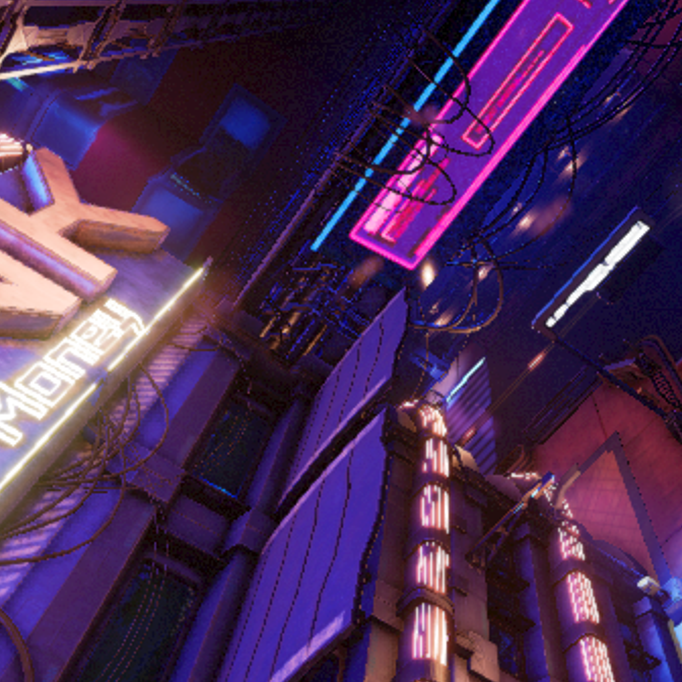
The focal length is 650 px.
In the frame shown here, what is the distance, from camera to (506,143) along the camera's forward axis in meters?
19.3

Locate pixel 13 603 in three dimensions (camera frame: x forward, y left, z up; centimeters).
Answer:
(1063, 446, -356)

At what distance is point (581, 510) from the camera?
26.1m

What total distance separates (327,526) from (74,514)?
4.51m

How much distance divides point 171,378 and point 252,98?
44.8 meters

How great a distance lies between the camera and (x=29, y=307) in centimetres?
1220

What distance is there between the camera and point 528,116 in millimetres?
18795

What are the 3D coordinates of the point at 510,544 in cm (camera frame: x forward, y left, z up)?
(1899, -493, -571)

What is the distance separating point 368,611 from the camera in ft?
45.3

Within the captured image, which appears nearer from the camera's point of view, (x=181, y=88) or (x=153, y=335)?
(x=153, y=335)

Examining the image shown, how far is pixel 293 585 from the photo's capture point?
33.1ft

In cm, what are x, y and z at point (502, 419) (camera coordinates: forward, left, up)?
(3732, -940, -436)

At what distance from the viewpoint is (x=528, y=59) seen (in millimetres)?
17652

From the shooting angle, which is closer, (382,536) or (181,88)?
(382,536)

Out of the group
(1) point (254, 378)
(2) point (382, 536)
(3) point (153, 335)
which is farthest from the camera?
(1) point (254, 378)

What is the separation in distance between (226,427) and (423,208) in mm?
9131

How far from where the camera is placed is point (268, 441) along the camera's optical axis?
16619 millimetres

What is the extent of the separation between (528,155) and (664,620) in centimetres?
1475

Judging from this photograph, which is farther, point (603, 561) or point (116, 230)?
point (603, 561)

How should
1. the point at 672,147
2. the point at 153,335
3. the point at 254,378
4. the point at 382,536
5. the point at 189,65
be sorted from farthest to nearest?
the point at 189,65
the point at 672,147
the point at 254,378
the point at 382,536
the point at 153,335

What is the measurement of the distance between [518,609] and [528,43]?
608 inches

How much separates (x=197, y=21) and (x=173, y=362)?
18.4m

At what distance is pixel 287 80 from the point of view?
5285 centimetres
